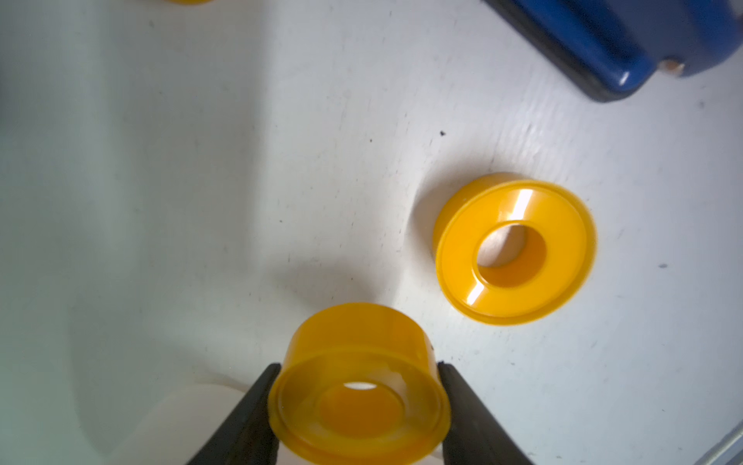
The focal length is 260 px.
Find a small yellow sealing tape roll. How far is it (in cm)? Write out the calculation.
Location: (512, 293)
Edges: (492, 324), (531, 180)
Size in the image = sqrt((531 - 492)**2 + (324 - 180)**2) = 149 px
Actual size ~ 5.5 cm
Depth = focal length * actual size / size in the image = 260 * 5.5 / 149 = 9.6 cm
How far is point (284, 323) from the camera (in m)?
0.138
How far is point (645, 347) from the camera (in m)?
0.126
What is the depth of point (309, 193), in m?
0.112
